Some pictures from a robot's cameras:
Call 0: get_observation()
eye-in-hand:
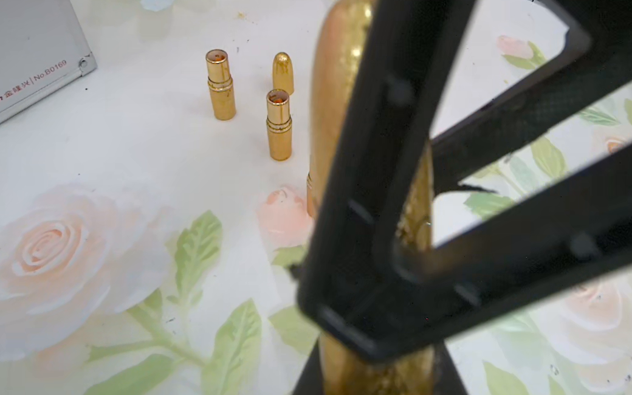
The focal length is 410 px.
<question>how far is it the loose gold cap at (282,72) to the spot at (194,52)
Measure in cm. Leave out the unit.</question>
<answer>11.1</answer>
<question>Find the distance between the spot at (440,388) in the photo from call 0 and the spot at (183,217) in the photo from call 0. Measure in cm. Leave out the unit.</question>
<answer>27.5</answer>
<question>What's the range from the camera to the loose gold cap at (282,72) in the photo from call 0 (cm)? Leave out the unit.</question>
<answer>36.9</answer>
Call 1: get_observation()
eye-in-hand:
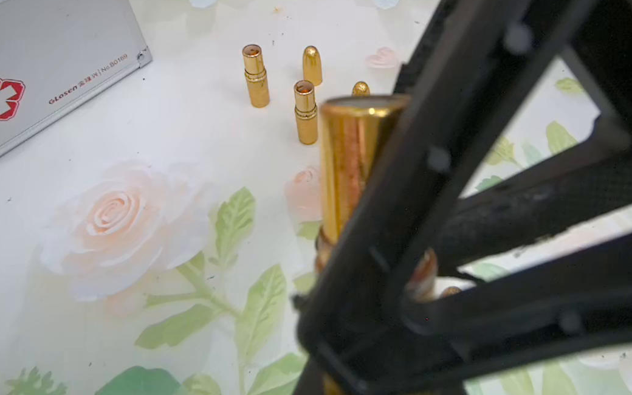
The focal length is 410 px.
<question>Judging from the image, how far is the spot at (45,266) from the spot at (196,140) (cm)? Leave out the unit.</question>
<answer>13.5</answer>
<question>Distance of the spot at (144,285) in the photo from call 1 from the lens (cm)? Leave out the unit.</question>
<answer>32.6</answer>
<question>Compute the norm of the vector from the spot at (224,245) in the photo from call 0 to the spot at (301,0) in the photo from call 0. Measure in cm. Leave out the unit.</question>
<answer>30.8</answer>
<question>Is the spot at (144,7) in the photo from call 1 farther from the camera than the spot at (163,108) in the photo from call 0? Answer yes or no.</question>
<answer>yes</answer>
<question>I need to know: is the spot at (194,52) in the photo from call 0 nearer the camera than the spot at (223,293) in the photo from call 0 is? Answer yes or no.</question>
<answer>no</answer>
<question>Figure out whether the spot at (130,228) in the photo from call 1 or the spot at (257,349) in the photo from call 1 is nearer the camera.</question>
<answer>spot at (257,349) in the photo from call 1</answer>
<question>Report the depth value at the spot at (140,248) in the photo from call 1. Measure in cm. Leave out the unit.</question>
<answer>34.2</answer>
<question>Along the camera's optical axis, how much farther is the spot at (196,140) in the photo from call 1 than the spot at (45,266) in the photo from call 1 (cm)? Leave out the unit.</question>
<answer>5.2</answer>
